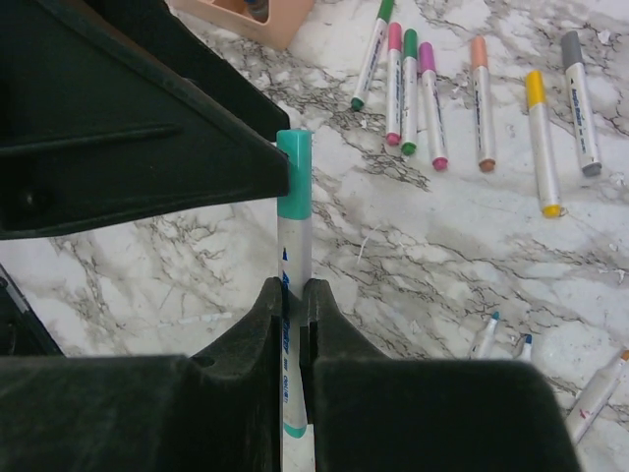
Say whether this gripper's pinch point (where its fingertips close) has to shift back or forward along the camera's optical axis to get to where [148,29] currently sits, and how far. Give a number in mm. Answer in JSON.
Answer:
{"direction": "forward", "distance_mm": 22}

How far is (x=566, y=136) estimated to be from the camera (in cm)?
30.6

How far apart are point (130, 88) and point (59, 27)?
0.02 meters

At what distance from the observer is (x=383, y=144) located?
0.36m

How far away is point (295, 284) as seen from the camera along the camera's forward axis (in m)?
0.14

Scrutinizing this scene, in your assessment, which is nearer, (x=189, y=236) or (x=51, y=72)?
(x=51, y=72)

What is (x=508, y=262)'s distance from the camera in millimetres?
302

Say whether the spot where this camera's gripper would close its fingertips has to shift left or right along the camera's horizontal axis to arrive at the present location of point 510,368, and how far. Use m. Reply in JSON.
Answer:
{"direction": "right", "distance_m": 0.024}

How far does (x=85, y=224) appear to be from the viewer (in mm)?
110

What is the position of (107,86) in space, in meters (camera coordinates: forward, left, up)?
(0.102, 0.056, 0.041)

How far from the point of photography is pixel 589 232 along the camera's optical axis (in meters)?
0.29

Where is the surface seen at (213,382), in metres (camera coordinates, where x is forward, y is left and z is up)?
(0.041, 0.011, -0.015)

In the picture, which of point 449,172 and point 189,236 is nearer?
point 449,172

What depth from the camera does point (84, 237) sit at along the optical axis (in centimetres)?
46.8

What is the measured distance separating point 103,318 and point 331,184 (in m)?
0.30

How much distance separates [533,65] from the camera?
12.83 inches

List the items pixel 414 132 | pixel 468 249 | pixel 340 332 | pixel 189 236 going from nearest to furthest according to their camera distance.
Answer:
pixel 340 332
pixel 468 249
pixel 414 132
pixel 189 236

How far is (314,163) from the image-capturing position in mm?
379

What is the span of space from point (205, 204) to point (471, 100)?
298mm

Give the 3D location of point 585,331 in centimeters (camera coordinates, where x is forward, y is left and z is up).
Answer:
(27.6, -19.4, -6.8)

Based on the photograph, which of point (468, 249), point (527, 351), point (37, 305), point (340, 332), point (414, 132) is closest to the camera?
point (340, 332)

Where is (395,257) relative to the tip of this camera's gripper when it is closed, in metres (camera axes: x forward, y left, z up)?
(0.184, -0.075, 0.002)

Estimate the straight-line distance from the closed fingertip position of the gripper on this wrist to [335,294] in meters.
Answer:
0.20

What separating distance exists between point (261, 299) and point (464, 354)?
237 millimetres

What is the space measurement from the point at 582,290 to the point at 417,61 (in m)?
0.24

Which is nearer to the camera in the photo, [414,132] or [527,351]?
[527,351]

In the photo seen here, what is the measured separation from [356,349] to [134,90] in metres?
0.09
